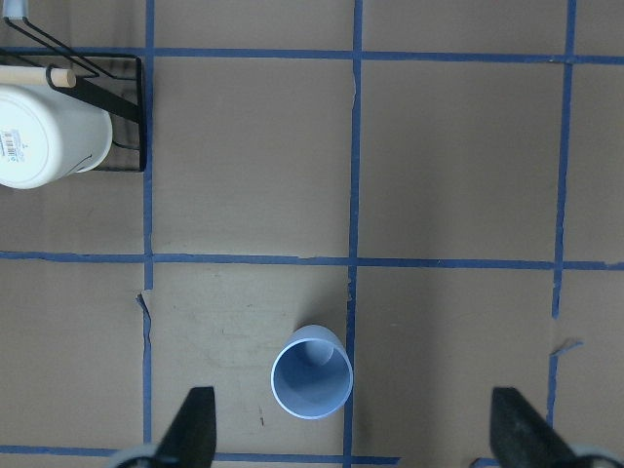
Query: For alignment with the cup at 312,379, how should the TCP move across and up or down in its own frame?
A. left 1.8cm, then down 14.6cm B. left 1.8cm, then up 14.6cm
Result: A
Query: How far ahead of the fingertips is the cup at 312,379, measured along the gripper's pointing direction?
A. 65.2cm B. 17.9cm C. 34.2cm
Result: C
